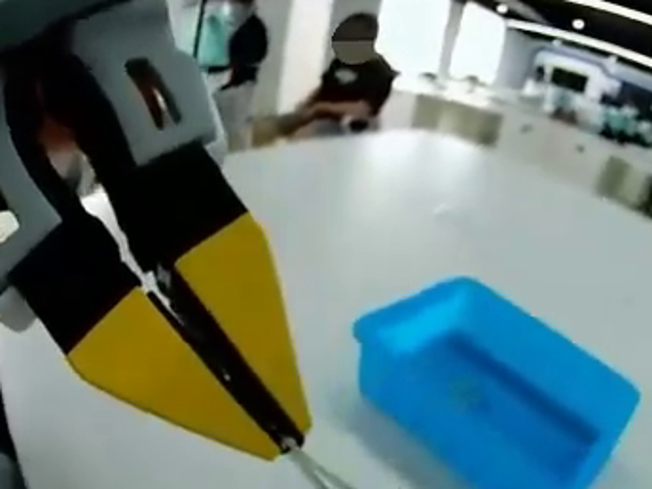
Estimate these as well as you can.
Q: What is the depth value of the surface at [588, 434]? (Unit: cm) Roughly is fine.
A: 21
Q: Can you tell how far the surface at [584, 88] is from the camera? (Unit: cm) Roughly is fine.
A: 384
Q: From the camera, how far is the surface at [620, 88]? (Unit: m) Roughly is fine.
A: 3.77
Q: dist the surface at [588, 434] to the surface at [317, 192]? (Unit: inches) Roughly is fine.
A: 19
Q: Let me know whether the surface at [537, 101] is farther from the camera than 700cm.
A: no
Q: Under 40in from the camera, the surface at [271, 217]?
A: yes
